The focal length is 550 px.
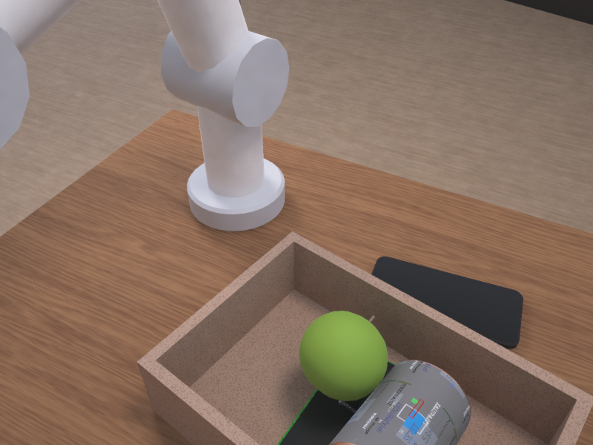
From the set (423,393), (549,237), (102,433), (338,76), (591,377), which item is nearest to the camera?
(423,393)

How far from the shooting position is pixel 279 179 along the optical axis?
690mm

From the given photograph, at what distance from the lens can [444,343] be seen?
0.484m

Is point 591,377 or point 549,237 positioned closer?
point 591,377

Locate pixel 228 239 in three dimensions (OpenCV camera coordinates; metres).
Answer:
(-0.082, 0.021, 0.659)

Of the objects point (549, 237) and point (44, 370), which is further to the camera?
point (549, 237)

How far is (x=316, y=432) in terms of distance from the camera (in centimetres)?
46.7

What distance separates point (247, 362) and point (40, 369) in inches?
7.80

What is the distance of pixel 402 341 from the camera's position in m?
0.521

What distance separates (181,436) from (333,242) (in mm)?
283

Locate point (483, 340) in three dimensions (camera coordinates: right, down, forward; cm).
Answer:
(15.7, 9.9, 46.0)

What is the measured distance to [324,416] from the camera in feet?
1.566

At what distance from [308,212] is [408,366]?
0.293m

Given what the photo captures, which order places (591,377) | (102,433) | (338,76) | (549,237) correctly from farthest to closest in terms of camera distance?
1. (338,76)
2. (549,237)
3. (591,377)
4. (102,433)

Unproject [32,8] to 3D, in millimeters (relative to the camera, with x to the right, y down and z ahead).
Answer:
(-166, -134, 343)

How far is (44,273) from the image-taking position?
618 mm

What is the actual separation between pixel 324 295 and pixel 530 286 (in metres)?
0.232

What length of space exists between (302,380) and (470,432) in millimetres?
154

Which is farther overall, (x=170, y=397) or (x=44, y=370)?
(x=44, y=370)

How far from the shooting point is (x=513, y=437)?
1.546 feet

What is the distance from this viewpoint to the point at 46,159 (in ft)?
7.494

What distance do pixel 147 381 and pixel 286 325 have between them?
15.8 centimetres

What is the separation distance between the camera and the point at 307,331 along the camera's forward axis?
0.453 meters
